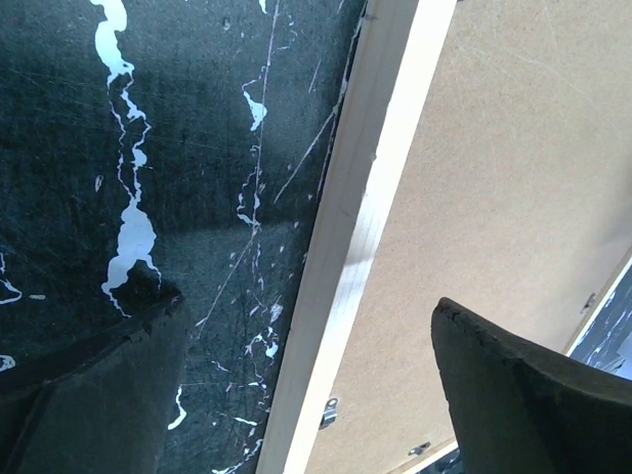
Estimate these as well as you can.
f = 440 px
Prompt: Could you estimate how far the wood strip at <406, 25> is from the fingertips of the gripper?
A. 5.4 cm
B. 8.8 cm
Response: B. 8.8 cm

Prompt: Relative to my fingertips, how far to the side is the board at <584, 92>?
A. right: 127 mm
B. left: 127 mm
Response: A. right: 127 mm

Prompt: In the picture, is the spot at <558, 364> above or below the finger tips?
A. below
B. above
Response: A. below

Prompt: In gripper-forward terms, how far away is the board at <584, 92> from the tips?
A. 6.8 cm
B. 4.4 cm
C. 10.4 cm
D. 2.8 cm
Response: C. 10.4 cm

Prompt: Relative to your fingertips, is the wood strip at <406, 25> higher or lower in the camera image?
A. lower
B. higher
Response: B. higher

